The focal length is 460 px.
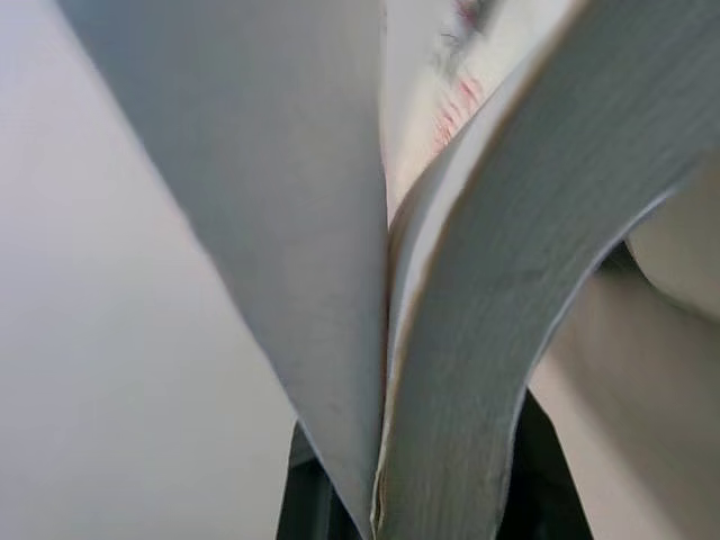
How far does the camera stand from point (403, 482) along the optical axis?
0.061 metres

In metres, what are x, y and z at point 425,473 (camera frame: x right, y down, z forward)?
(0.008, 0.026, 0.060)

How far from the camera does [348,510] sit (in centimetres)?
6.1

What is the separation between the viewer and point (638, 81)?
5.3cm

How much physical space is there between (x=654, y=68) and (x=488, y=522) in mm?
60

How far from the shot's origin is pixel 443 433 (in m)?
0.059

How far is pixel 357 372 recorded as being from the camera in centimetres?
6.2

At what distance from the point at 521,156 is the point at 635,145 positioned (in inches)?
0.56

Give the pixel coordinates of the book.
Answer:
(529,224)

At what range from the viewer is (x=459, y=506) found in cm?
6.2

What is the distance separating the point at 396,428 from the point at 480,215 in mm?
29

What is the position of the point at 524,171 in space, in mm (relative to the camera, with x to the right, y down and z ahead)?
(19, -12, 56)

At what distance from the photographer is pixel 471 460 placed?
6.0 centimetres

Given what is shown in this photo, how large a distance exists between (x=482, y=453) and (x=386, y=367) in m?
0.016

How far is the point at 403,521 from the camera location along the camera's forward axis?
0.205 ft
